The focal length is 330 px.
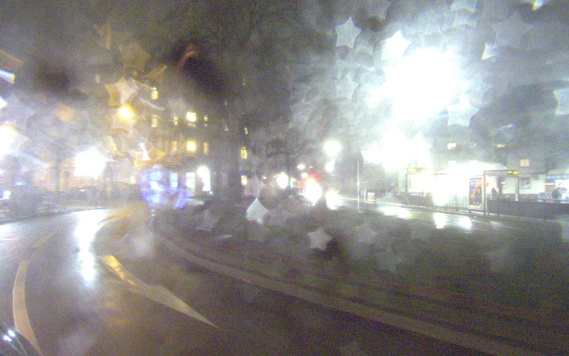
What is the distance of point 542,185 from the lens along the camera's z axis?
49.2 m

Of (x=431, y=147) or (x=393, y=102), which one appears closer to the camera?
(x=393, y=102)

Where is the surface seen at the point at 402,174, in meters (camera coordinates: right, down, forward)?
(23.59, -0.64, 66.50)

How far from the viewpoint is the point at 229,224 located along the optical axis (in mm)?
9494

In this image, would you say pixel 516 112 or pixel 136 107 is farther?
pixel 516 112

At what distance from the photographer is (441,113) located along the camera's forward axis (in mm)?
60168

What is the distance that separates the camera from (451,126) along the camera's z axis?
5670 centimetres

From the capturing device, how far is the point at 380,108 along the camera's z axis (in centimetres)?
732

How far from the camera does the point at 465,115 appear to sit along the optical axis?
190ft

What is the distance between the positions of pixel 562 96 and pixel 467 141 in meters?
13.6

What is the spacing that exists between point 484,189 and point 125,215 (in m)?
19.8

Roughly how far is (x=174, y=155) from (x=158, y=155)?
2.43 meters

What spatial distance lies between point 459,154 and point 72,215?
54.8 meters

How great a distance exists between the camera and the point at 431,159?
5573 cm

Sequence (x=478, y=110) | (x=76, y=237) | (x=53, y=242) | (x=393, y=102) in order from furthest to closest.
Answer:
(x=478, y=110) > (x=76, y=237) > (x=53, y=242) > (x=393, y=102)

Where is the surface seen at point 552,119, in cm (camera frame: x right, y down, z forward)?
(4219, -888, 5253)

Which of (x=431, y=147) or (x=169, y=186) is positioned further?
(x=431, y=147)

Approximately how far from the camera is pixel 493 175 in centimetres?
1849

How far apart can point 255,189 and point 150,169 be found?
22.3m

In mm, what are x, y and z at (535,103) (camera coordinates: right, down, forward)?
(38405, -11128, 50993)

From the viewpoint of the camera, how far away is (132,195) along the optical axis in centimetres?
4342

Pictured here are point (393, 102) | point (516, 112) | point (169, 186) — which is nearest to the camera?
point (393, 102)

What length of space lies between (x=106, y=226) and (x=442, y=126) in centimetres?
5726
